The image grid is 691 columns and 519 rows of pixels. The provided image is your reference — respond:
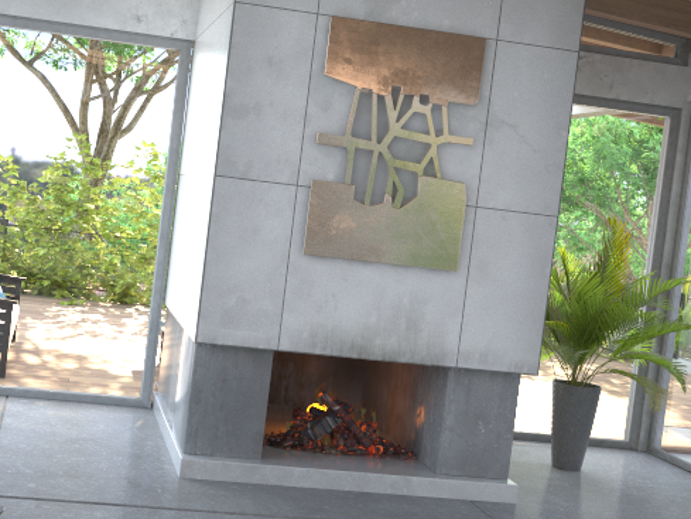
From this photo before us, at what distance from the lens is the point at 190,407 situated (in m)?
7.15

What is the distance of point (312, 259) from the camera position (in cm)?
712

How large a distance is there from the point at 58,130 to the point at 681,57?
15.7 feet

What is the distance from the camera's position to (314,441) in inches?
303

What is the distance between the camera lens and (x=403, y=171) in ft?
23.5

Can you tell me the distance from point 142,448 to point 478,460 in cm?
204

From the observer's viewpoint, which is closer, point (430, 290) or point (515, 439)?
point (430, 290)

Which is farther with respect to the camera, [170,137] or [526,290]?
[170,137]

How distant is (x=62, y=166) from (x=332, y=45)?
2.74 meters

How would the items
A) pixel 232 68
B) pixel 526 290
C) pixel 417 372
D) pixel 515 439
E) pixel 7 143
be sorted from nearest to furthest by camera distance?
pixel 232 68 → pixel 526 290 → pixel 417 372 → pixel 7 143 → pixel 515 439

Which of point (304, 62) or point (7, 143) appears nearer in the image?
point (304, 62)

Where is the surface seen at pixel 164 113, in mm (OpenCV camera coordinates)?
(-1310, -1053, 9000)

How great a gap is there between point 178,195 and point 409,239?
7.55 feet

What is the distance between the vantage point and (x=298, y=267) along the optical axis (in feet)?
23.3

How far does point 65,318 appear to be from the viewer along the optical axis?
29.3ft

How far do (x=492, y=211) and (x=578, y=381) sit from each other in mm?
2133

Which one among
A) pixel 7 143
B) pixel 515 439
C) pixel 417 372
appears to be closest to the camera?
pixel 417 372

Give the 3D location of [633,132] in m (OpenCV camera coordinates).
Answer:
(2.22, -0.98, 9.81)

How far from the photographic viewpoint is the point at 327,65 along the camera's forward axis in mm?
7018

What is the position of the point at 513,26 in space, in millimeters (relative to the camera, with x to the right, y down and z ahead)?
(968, -1347, 7287)

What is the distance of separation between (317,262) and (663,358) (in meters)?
2.99

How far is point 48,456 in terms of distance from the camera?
7142 millimetres

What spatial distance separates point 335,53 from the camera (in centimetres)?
703
